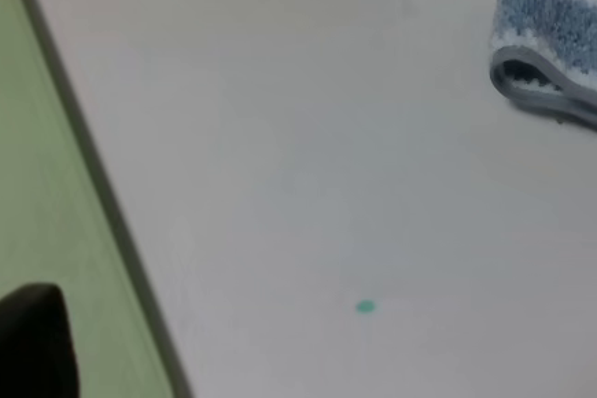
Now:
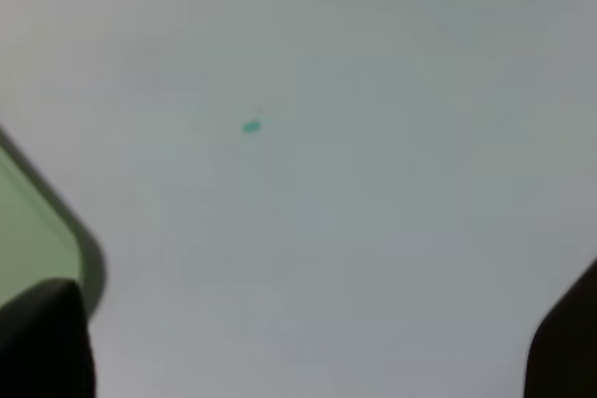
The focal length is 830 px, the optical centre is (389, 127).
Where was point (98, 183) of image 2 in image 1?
[211, 329]
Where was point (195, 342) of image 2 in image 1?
out of view
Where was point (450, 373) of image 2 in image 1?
out of view
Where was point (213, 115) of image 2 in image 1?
[334, 284]
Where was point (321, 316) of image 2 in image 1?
out of view
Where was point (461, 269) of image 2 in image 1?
out of view
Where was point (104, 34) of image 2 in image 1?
[253, 164]
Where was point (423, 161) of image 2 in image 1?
[529, 397]
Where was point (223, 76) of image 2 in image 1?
[353, 241]
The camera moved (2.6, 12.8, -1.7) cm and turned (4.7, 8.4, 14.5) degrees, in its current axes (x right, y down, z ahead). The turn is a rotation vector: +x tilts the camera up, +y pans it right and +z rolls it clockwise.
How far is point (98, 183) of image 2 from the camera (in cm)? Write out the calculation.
Match in image 1: (211, 329)
Lens distortion: small
With the camera's turn undone = (211, 329) rotated by (-4.7, -8.4, -14.5) degrees = (144, 469)
Parallax in y = 469 - 183 = 286 px
Pixels from centre = 469 - 127 = 342 px
Depth = (focal length × move down - pixels from centre × move ahead) / parallax = (830 × 12.8 - 342 × (-1.7)) / 286 = (10624 - (-581.4)) / 286 = 11205.4 / 286 = 39.2 cm
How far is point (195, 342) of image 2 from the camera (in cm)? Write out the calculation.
Match in image 1: out of view, so can't triangulate
Depth by eye ≈ 35.6 cm
